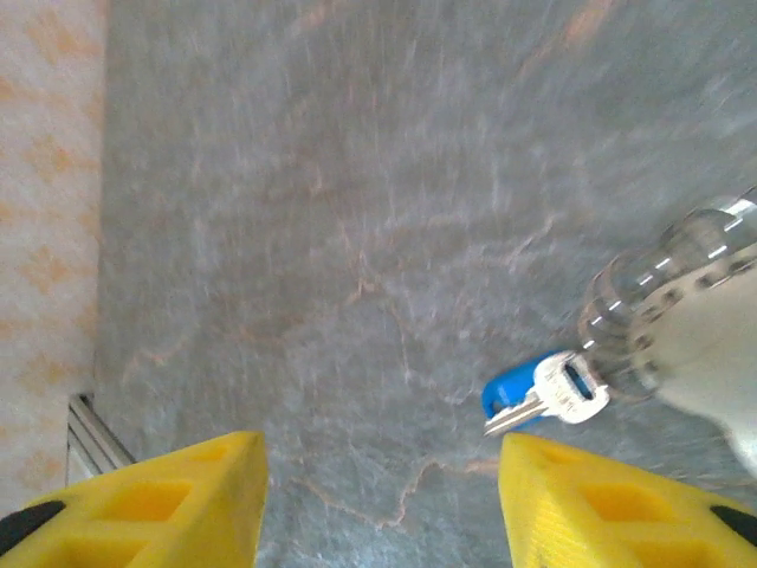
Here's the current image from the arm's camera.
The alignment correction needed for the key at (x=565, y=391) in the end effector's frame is 2.6 inches right and 1.5 inches down.
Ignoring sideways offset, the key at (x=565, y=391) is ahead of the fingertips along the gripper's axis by 2.6 inches.
